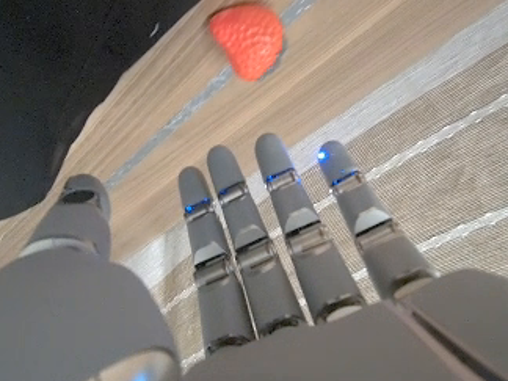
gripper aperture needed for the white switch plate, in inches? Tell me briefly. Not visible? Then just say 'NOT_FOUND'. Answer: NOT_FOUND
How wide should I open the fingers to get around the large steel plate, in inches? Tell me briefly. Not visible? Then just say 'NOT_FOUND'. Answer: NOT_FOUND
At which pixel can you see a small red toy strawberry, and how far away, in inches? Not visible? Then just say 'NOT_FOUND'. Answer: <246, 41>, 8.9 inches
